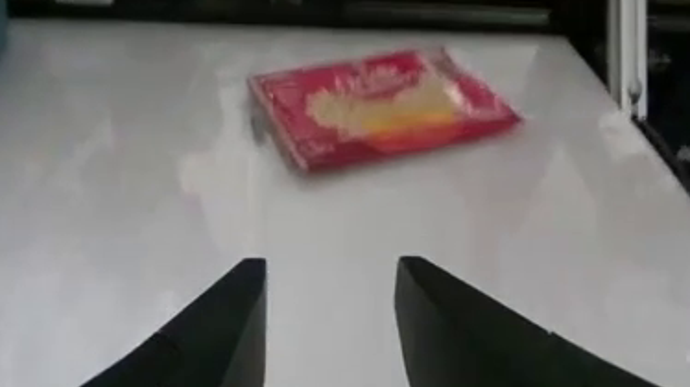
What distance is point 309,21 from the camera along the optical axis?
499mm

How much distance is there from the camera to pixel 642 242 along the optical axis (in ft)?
1.167

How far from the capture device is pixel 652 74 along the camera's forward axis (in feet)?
1.852

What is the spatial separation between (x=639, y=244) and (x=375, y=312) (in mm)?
163

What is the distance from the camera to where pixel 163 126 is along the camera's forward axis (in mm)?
385

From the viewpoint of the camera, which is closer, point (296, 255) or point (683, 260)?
point (296, 255)

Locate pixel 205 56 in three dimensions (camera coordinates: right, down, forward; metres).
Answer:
(-0.108, -0.107, 0.454)

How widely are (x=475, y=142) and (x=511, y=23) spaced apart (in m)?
0.169

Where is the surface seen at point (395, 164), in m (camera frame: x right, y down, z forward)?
(0.031, -0.018, 0.382)

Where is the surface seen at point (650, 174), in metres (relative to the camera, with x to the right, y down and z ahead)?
(0.193, -0.012, 0.403)

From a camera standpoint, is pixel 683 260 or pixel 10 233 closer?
pixel 10 233

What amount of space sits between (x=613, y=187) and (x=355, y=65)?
18.9 centimetres

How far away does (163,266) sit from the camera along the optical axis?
0.986 feet

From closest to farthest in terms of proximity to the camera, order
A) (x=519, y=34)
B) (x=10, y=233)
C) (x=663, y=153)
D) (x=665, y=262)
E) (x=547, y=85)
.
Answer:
(x=10, y=233) → (x=665, y=262) → (x=663, y=153) → (x=547, y=85) → (x=519, y=34)

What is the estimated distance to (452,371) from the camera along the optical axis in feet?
0.273

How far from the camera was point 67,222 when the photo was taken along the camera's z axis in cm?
31.4

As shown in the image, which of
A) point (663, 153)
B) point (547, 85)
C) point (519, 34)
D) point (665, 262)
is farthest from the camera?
point (519, 34)

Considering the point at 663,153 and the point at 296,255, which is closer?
the point at 296,255

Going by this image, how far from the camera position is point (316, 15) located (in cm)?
49.7

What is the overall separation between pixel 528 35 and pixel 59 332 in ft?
1.443

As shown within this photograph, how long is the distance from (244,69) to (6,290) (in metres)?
0.239

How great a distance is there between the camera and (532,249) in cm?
34.2

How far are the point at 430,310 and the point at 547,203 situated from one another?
0.301 meters
